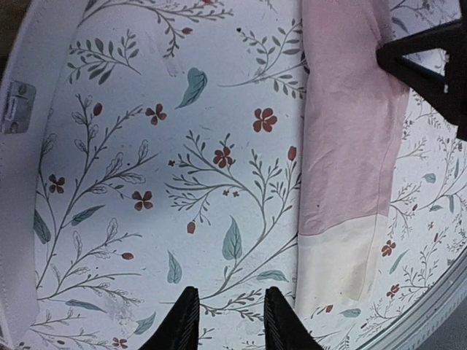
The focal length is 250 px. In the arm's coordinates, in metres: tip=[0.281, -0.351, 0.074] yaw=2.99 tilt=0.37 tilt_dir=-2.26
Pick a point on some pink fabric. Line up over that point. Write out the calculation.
Pink fabric: at (355, 102)
Going straight down, the gripper lands at: (211, 236)
Gap right in the image ≈ 0.103 m
Gap up in the image ≈ 0.093 m
Image right, in the arm's axes = (cos(yaw), sin(yaw)) = (cos(2.99), sin(2.99)) = (-0.989, 0.151)
Image up, in the arm's axes = (-sin(yaw), cos(yaw)) = (-0.151, -0.989)
Move = gap right · image right + gap up · image up = 0.103 · (-0.989, 0.151) + 0.093 · (-0.151, -0.989) = (-0.116, -0.076) m
New position = tip + move = (0.281, -0.351) + (-0.116, -0.076) = (0.165, -0.427) m
Distance to move = √((-0.116)² + (-0.076)²) = 0.139 m
Lined up to begin with (within 0.02 m)? 0.139 ≥ 0.02, so no
